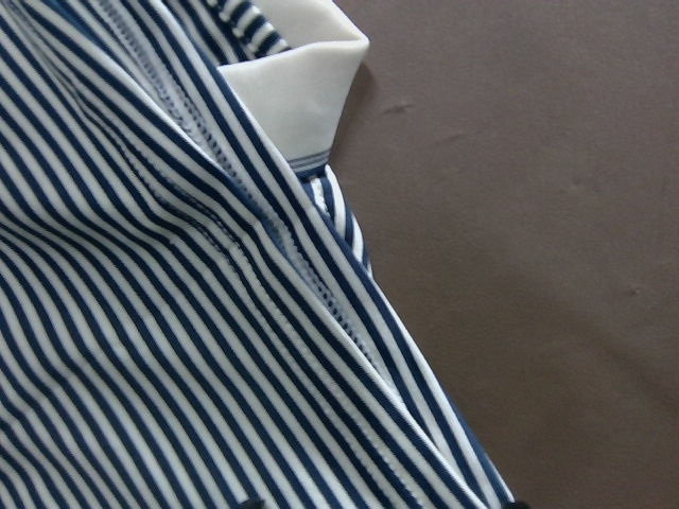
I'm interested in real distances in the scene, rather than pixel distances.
I want to know how far the spot at pixel <469, 432> is from the spot at pixel <654, 216>. A rough figure will do.
9 cm
What depth does the camera see the spot at pixel <453, 406> at? A rough figure will do.
15 cm
Depth estimate for the spot at pixel <181, 261>, please. A rough figure will do.
16 cm
how far apart the spot at pixel <36, 479> and the spot at pixel <569, 68>
A rough figure will do.
22 cm
